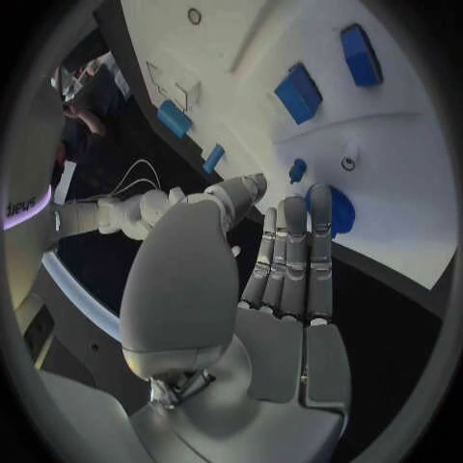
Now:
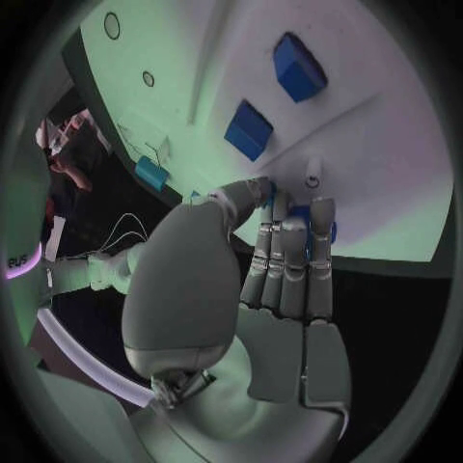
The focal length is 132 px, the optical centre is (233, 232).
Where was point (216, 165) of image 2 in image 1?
[250, 121]
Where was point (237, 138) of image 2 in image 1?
[288, 96]
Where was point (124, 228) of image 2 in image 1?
[137, 174]
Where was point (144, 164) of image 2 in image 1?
[167, 109]
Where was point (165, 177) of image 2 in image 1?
[188, 126]
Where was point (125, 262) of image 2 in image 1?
[137, 207]
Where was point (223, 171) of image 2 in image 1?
[256, 128]
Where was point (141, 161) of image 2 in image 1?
[163, 106]
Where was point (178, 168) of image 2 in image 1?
[206, 117]
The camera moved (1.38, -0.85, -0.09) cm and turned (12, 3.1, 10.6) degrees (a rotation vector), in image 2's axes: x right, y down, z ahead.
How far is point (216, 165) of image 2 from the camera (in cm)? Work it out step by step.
Match in image 1: (250, 121)
Lens distortion: too large to triangulate
Estimated depth ≈ 12.8 cm
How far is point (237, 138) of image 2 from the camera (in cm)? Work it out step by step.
Match in image 1: (288, 96)
Lens distortion: too large to triangulate
Estimated depth ≈ 6.2 cm
